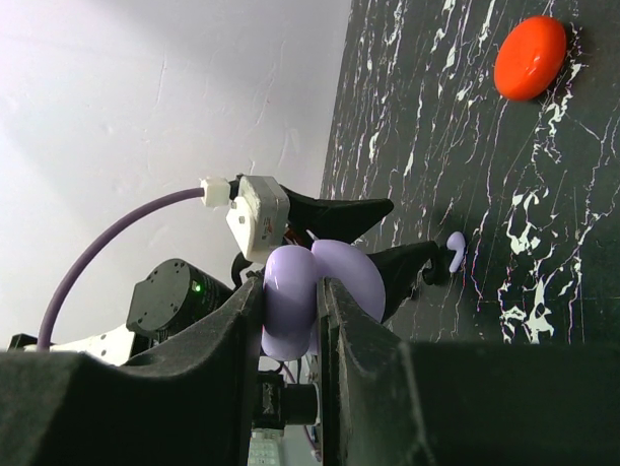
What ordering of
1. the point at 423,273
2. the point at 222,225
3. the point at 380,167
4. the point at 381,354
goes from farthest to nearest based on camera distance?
1. the point at 222,225
2. the point at 380,167
3. the point at 423,273
4. the point at 381,354

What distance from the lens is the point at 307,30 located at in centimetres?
74.6

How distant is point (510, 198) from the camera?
0.268m

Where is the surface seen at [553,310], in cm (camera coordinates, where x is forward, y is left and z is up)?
(22.4, -13.9, -4.4)

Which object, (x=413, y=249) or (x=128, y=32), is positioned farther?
(x=128, y=32)

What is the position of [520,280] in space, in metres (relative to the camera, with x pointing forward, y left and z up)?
(0.251, -0.134, -0.030)

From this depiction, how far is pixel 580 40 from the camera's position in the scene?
226 millimetres

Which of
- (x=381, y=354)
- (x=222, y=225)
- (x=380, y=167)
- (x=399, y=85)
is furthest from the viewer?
(x=222, y=225)

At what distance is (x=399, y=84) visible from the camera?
47.6 cm

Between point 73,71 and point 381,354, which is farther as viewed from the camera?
point 73,71

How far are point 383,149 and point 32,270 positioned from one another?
71.5 centimetres

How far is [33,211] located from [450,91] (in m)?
0.760

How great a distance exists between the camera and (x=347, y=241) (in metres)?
0.404

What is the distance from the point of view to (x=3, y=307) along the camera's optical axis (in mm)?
789

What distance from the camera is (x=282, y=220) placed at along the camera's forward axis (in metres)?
0.274

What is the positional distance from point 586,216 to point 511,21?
0.163 meters

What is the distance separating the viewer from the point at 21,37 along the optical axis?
26.36 inches

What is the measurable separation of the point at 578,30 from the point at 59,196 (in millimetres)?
817

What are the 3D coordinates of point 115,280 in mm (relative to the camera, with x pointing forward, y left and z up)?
(815, 399, -98)

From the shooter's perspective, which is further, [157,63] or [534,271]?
[157,63]

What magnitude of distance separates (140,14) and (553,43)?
69.0 centimetres

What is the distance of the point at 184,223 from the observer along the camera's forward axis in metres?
0.807

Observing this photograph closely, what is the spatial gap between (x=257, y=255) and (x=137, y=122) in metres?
0.587
